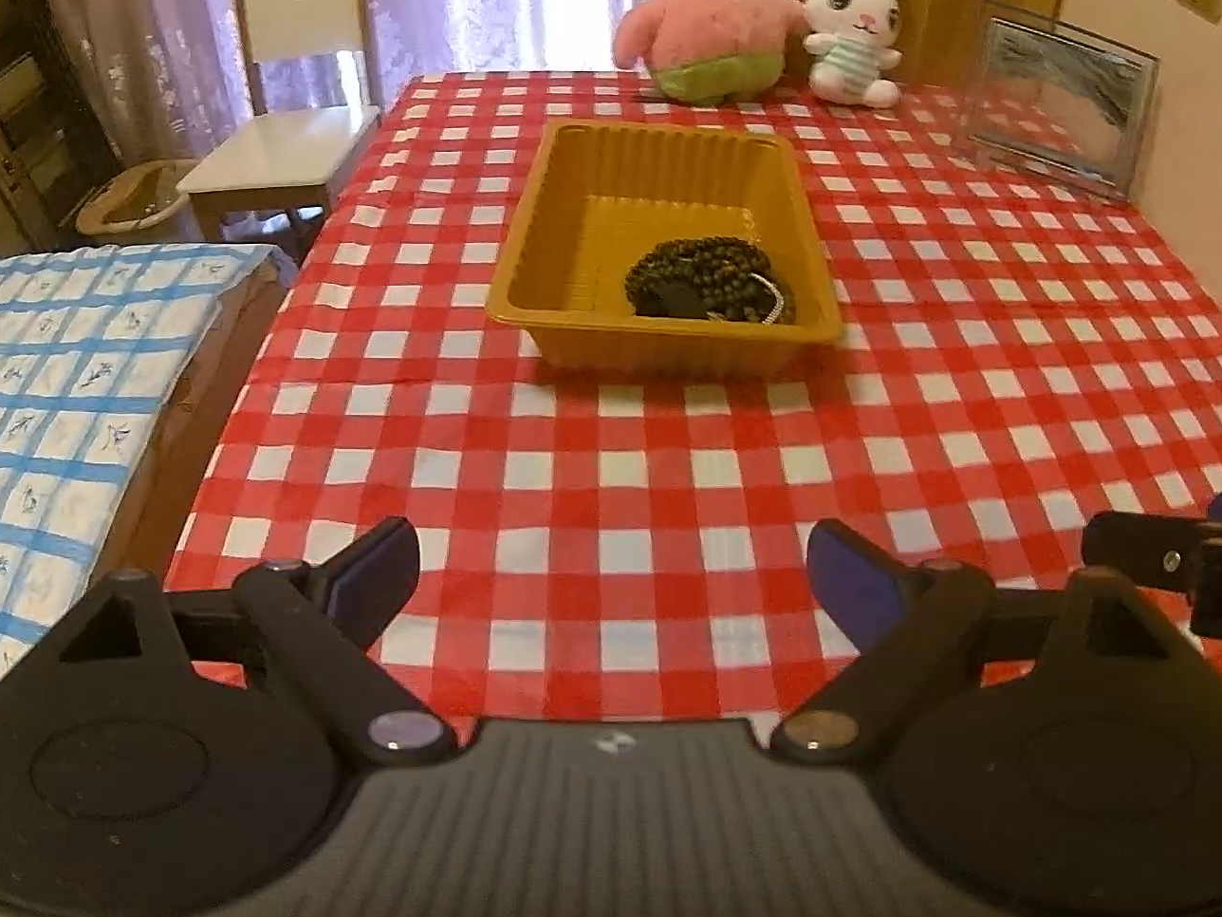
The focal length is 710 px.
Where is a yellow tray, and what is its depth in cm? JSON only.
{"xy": [609, 189], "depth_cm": 62.6}
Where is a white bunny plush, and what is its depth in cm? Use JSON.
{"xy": [851, 13], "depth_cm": 71.2}
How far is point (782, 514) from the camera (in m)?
0.391
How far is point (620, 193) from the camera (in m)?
0.626
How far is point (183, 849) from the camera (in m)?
0.038
